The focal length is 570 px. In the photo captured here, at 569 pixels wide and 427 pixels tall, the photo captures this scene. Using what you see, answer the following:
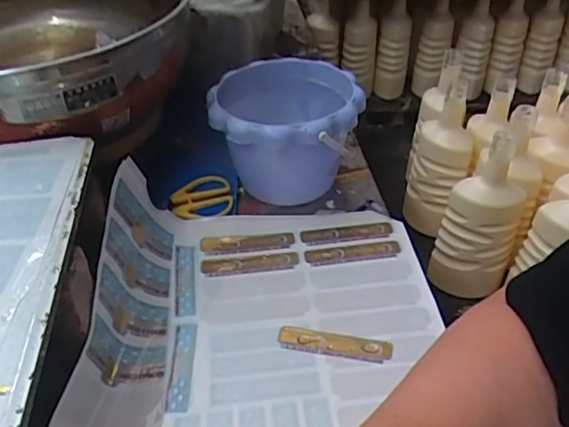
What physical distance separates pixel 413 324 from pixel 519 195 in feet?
1.200

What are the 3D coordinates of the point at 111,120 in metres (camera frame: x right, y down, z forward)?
(-0.151, -0.081, 0.493)

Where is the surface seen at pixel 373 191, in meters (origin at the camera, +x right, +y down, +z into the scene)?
(0.099, -0.025, 0.631)

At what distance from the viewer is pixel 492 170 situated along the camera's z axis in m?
0.744

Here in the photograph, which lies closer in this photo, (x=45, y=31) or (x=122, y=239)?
(x=122, y=239)

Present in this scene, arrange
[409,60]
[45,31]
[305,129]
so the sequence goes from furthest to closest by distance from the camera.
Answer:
[409,60] → [45,31] → [305,129]

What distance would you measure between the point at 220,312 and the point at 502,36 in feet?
4.096

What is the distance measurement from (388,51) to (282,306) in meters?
0.979

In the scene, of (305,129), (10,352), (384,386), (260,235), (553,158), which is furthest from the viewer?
(553,158)

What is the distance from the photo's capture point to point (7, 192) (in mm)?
417

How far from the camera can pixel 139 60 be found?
1.578 feet

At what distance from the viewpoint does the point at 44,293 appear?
1.131 feet

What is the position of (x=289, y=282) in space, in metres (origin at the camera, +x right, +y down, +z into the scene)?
(0.005, 0.063, 0.519)

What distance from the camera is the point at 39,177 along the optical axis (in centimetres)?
42.6

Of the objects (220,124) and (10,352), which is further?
(220,124)

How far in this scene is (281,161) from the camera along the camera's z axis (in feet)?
1.755

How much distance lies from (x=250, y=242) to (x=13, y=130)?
0.234 metres

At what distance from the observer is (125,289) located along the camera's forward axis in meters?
0.469

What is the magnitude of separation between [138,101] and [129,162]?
6.0 centimetres

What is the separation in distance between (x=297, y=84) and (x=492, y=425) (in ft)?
1.443

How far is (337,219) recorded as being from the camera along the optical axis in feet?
1.913

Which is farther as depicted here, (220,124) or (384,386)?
(220,124)

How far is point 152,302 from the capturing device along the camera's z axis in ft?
1.627
